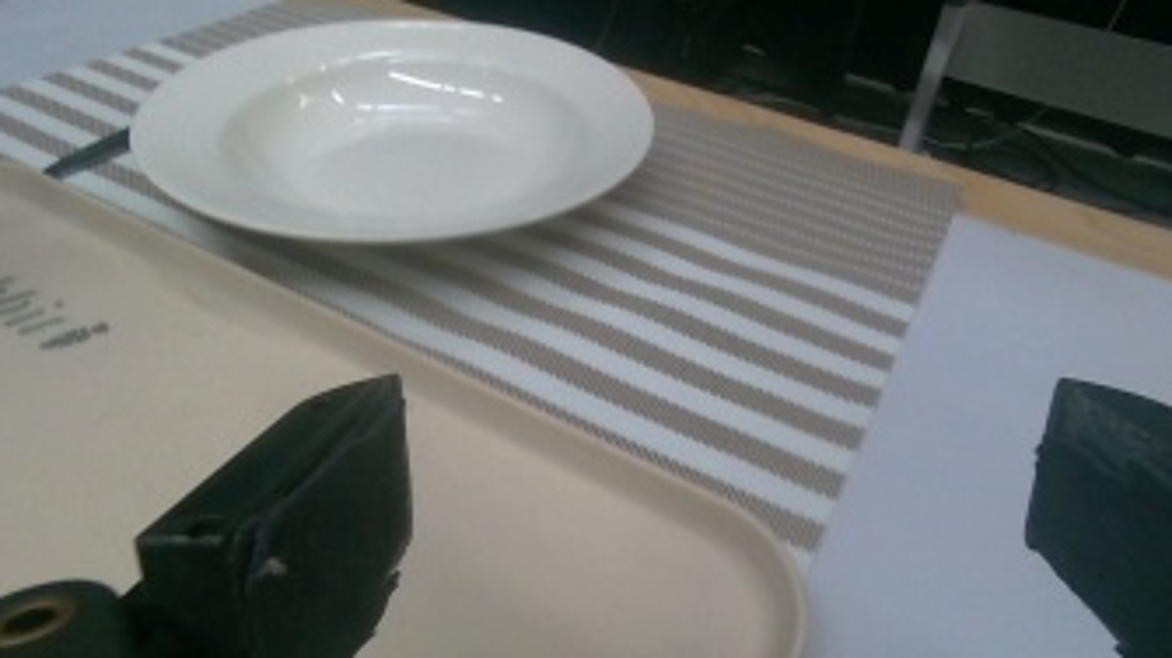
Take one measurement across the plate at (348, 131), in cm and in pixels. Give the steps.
Actual span ≈ 20.6 cm
Opposite edges: (131, 133), (652, 133)
Span in the image = 652 - 131 = 521 px
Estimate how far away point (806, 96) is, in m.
1.767
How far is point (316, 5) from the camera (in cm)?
50.9
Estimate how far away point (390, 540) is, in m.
0.083
